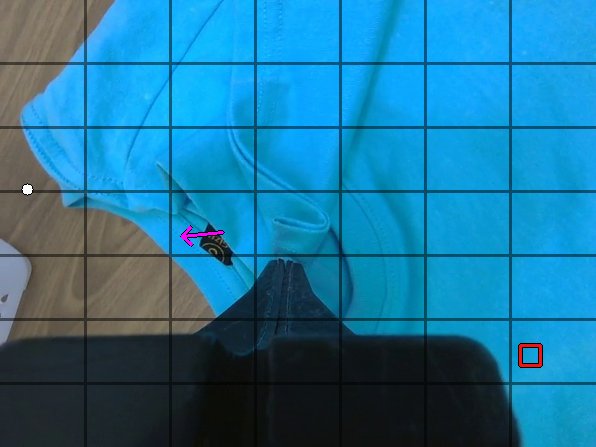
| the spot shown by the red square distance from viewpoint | 14.5 cm |
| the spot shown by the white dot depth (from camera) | 20.8 cm |
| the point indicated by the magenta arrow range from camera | 17.6 cm |
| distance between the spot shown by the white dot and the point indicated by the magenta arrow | 10.9 cm |
